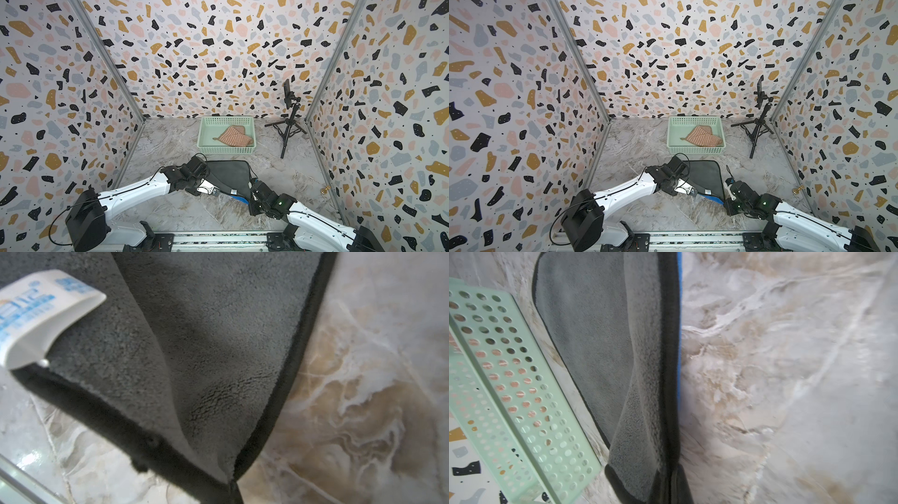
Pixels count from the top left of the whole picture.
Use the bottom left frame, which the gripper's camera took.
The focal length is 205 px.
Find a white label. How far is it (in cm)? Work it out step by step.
Position in the image: (28, 319)
Edge pixels: (6, 286), (57, 337)
Apparent size = √((57 − 6)² + (337 − 286)²) = 72 px
Actual size ≈ 2.5 cm
Depth = focal length × actual size / apparent size = 205 × 2.5 / 72 = 7.1 cm
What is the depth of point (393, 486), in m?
0.105
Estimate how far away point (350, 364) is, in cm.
10.8
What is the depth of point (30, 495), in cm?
18.7
